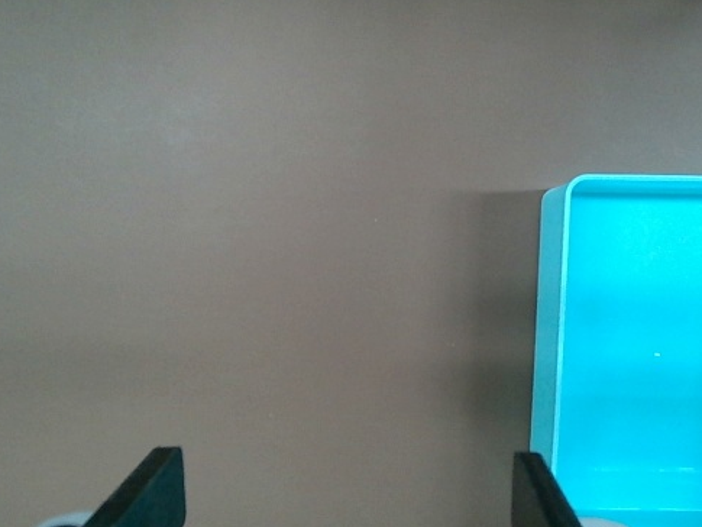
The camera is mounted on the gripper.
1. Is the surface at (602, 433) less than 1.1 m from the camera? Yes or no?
yes
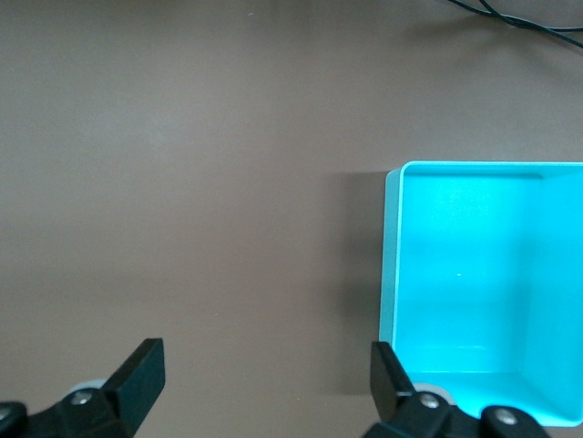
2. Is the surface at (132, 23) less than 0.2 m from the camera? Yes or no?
no
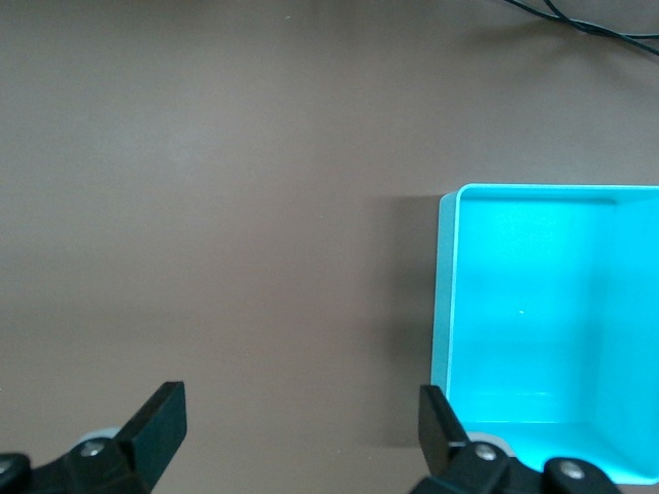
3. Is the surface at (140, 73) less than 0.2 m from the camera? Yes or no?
no
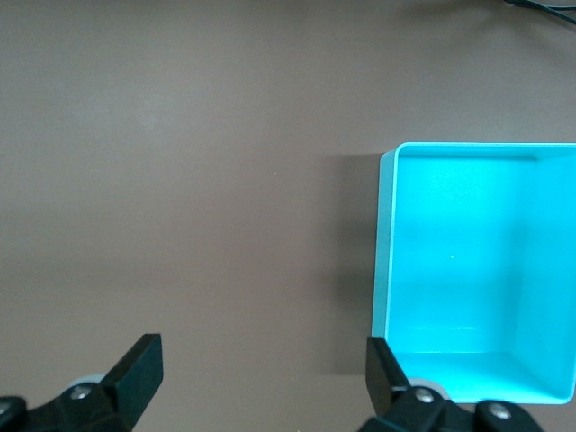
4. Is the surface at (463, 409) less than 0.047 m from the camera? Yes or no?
no
